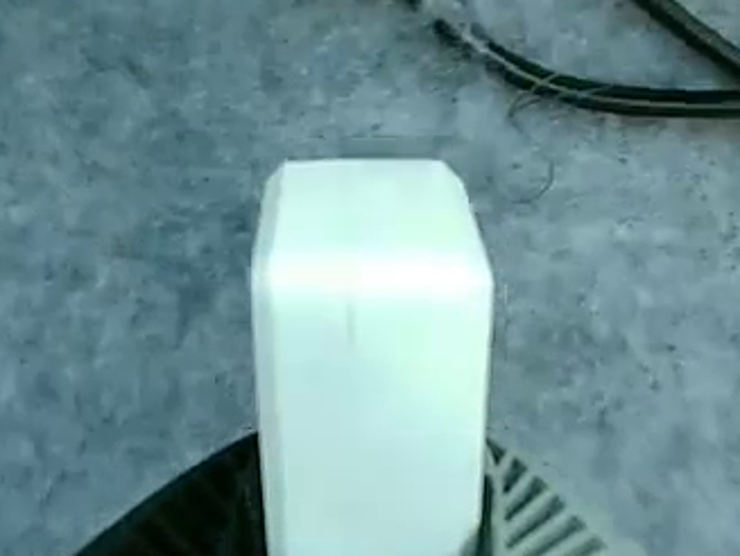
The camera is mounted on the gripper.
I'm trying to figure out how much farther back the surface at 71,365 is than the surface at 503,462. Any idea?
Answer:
4.4 centimetres
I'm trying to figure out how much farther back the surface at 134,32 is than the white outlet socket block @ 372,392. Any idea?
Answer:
5.0 centimetres
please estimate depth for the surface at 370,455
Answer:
10.4 centimetres
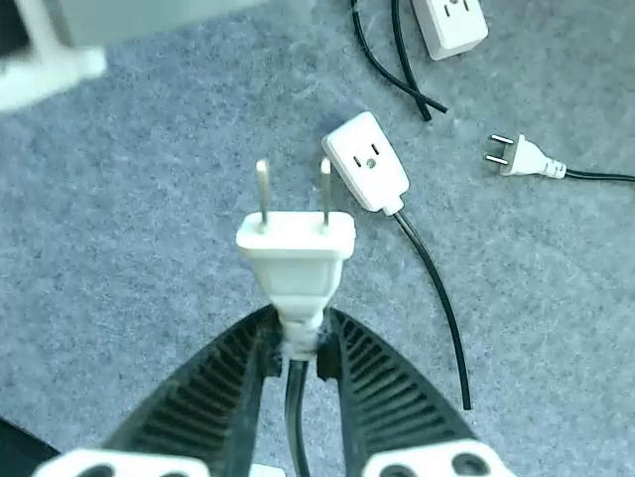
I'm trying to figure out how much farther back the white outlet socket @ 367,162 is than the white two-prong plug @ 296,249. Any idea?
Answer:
14.2 centimetres
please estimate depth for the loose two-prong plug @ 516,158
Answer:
25.5 centimetres
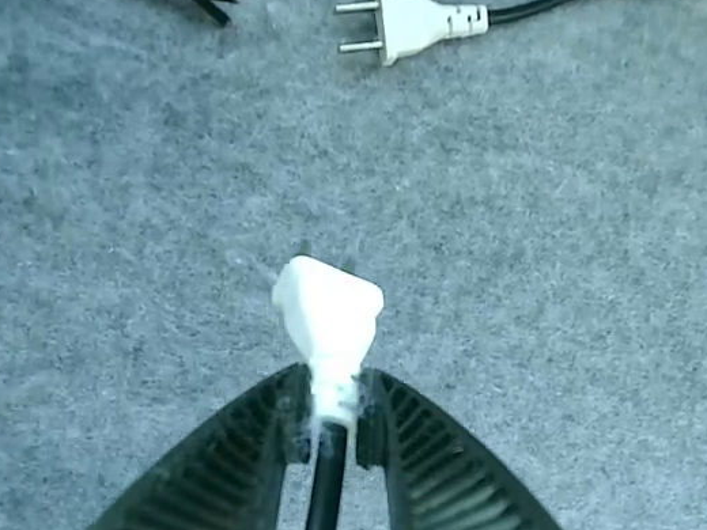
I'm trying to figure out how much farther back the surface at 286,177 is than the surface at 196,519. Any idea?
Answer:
13.0 centimetres
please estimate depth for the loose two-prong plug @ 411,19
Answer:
20.1 centimetres
